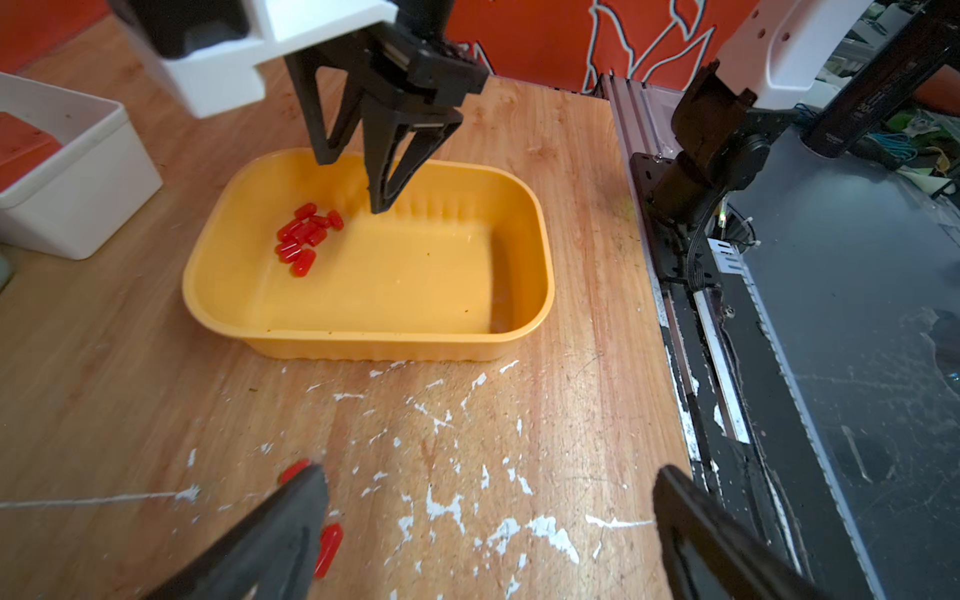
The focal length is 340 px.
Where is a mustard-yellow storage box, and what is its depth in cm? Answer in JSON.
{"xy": [364, 348], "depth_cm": 23.1}
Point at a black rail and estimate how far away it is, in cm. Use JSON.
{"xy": [716, 364], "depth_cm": 31.7}
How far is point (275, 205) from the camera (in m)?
0.290
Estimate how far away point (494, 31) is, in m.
0.547
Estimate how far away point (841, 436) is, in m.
0.296
